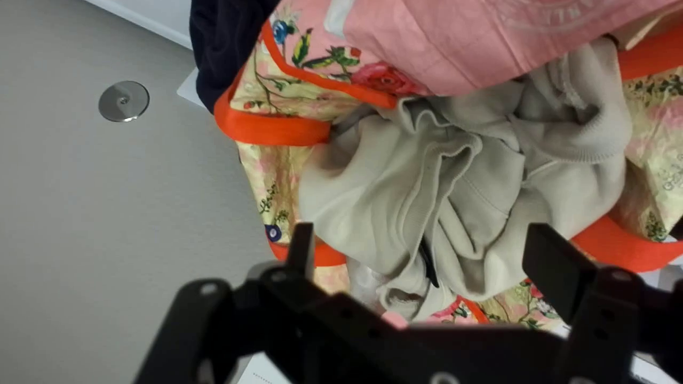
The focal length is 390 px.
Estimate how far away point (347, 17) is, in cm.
21.7
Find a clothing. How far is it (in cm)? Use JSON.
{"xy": [451, 169], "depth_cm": 29.3}
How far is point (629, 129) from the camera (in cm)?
21.8
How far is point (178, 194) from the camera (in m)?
0.754
